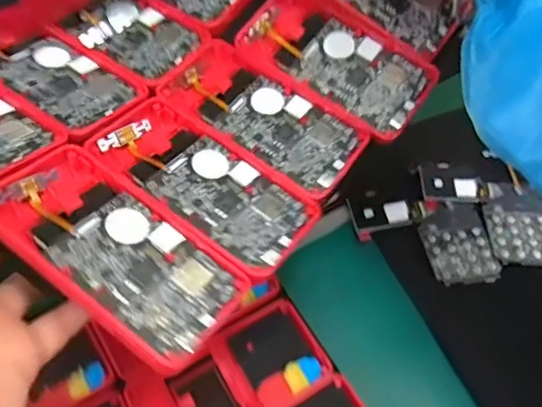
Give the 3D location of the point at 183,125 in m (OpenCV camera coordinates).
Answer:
(-0.051, -0.046, 0.326)

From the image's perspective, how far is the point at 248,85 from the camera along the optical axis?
0.349 m

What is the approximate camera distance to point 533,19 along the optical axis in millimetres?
258

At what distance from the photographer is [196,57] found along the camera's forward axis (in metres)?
0.358

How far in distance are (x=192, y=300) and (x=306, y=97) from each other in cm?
15.3

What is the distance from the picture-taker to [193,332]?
24.8 centimetres

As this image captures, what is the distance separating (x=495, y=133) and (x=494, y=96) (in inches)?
0.78

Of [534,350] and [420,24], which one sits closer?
[420,24]

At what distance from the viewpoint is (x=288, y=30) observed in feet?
1.188

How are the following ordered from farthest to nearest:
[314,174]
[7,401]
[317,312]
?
[317,312] > [314,174] > [7,401]

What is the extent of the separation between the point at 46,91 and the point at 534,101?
26.6 centimetres

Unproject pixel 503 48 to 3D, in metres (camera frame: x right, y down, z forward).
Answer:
(0.114, -0.076, 0.273)

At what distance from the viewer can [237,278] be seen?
10.62 inches

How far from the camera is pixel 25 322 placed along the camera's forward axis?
265mm

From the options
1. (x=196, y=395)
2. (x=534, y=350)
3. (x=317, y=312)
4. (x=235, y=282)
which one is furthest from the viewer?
(x=317, y=312)

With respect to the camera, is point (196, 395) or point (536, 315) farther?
point (536, 315)

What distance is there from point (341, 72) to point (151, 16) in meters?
0.137

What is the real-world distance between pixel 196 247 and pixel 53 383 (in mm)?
161

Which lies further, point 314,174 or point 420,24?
point 420,24

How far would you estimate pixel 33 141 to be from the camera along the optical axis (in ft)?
0.971

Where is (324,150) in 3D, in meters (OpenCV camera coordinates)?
(0.032, -0.031, 0.327)

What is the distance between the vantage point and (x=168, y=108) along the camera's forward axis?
0.330 meters
